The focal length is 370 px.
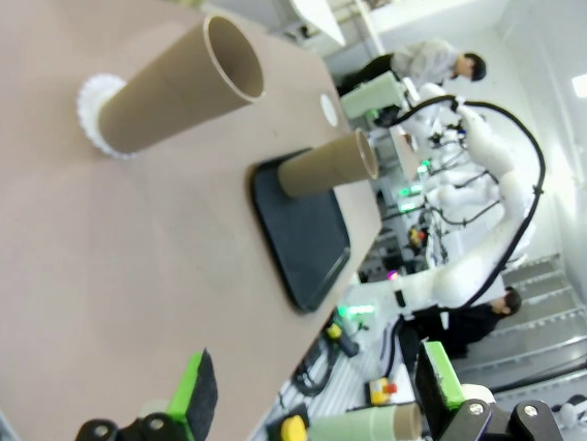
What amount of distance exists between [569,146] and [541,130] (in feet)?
2.357

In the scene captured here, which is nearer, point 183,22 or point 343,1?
point 183,22

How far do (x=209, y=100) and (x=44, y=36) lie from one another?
0.672 feet

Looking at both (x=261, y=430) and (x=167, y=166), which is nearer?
(x=167, y=166)

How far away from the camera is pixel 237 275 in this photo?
48.6 cm

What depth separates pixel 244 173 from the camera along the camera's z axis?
0.568 meters

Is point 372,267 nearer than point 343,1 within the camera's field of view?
Yes

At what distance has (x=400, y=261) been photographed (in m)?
2.809

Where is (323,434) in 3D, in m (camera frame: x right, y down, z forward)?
(0.072, 0.487, 0.763)

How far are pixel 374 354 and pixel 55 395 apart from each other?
1.190 meters

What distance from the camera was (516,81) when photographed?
4114mm

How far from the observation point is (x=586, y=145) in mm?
3001

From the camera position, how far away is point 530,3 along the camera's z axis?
3053mm

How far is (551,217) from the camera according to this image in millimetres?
4273

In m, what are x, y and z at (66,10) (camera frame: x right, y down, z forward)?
(-0.251, -0.236, 0.319)

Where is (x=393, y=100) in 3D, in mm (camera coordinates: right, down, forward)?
(286, -342, 1018)

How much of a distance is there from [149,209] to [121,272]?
81mm

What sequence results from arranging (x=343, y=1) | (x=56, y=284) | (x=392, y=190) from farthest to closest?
(x=343, y=1), (x=392, y=190), (x=56, y=284)

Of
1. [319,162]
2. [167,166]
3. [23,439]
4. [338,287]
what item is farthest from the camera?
[338,287]

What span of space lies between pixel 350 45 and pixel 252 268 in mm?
3817

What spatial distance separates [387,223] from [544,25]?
2958 mm

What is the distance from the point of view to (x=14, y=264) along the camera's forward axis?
0.764ft

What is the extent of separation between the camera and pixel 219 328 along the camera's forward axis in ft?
1.403
